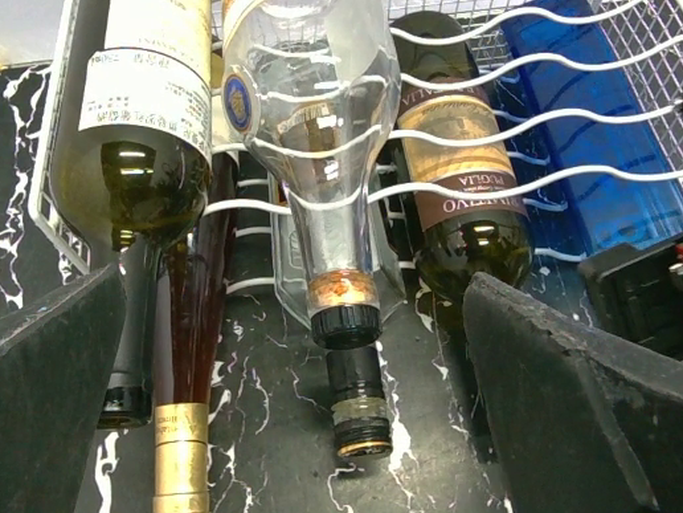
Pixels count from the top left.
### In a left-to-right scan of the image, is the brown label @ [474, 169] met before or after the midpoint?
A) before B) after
B

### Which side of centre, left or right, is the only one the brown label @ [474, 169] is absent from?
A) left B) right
A

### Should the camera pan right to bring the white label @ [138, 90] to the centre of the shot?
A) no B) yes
A

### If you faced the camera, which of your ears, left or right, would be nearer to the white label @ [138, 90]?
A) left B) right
B

